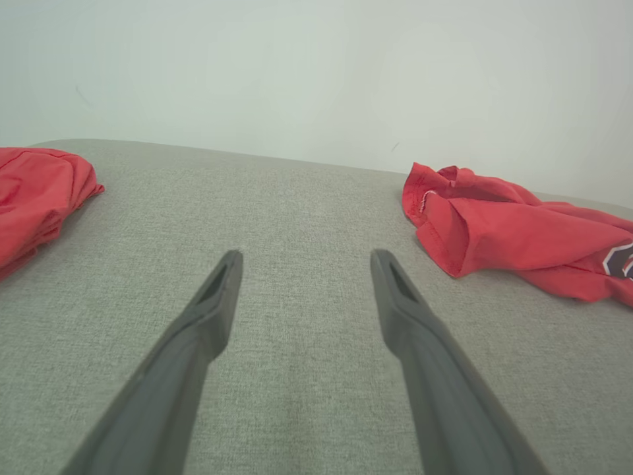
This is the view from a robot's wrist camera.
- greater camera distance (the garment at (540,238), the bare counter at (302,190)): the bare counter
- the garment at (540,238)–the bare counter at (302,190) distance: 225 mm
- nearest pick (the spot at pixel (304,47), the spot at pixel (344,149)): the spot at pixel (304,47)
- viewer distance to the spot at pixel (214,214): 290 mm
- the spot at pixel (620,75) range from camera: 616 mm
